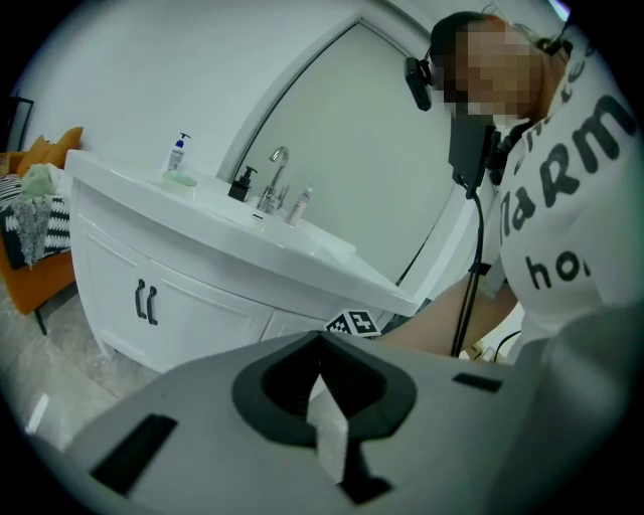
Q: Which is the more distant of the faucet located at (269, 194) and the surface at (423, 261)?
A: The surface at (423, 261).
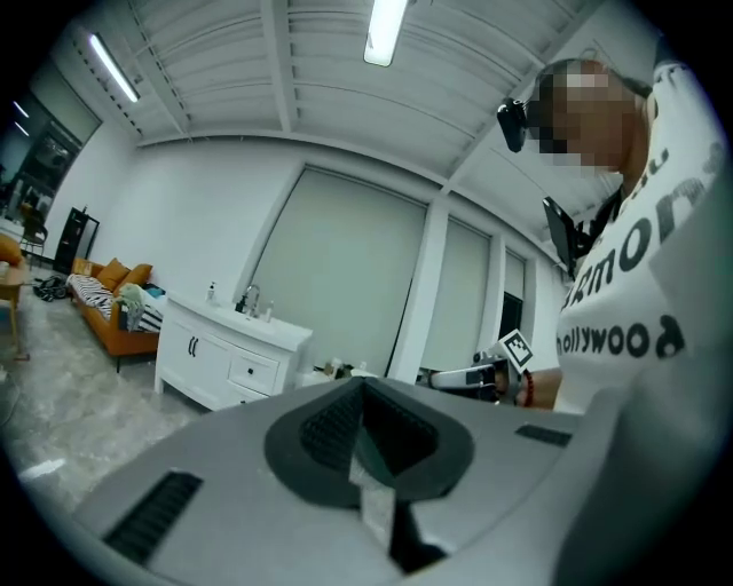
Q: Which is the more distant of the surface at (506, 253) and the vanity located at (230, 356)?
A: The surface at (506, 253).
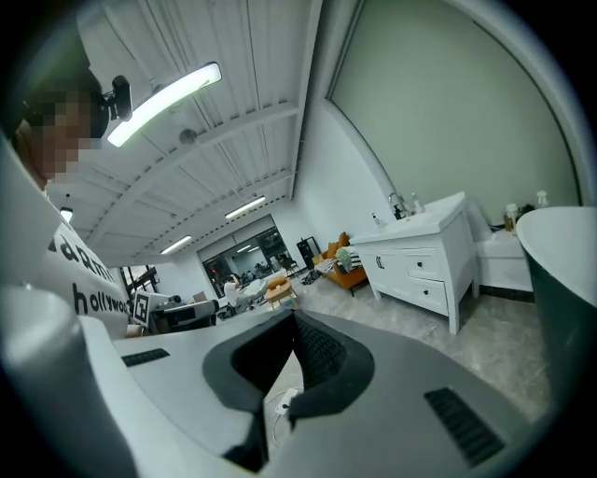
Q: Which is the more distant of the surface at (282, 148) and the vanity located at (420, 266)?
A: The surface at (282, 148).
